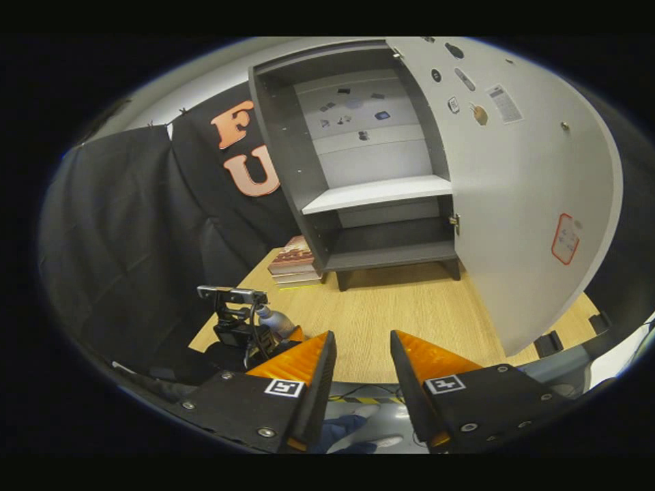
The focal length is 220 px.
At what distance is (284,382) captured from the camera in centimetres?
7.5

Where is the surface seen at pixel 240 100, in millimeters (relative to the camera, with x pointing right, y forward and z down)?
(-498, 846, -865)

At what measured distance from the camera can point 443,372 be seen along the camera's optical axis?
76 millimetres

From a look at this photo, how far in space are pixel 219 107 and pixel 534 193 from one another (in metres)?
1.376

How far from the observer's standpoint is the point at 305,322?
1.979 feet

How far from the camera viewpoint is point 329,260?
2.371 ft

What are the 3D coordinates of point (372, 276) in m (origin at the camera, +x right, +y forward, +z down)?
(0.150, 0.717, 0.119)

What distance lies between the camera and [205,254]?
1.211 meters

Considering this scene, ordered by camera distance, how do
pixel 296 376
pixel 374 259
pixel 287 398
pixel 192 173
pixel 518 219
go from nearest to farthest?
pixel 287 398, pixel 296 376, pixel 518 219, pixel 374 259, pixel 192 173

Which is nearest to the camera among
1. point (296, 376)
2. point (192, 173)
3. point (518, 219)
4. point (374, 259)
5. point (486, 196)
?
point (296, 376)

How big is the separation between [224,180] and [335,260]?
2.918 ft

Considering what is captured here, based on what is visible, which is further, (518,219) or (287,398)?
(518,219)

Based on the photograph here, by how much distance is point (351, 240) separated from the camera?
2.685ft

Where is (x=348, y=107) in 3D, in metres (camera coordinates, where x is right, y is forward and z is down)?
(0.061, 0.682, -0.606)

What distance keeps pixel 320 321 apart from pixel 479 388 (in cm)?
57.2

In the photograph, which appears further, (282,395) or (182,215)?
(182,215)

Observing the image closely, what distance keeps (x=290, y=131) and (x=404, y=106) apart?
1.508 ft

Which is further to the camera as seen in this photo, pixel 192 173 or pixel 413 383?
pixel 192 173

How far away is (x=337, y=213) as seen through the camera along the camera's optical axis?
92.6 centimetres

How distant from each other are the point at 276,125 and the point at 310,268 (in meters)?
0.515

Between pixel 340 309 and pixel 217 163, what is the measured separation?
110.2 cm

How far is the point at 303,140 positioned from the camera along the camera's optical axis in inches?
26.24

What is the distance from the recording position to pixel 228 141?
98.2 centimetres
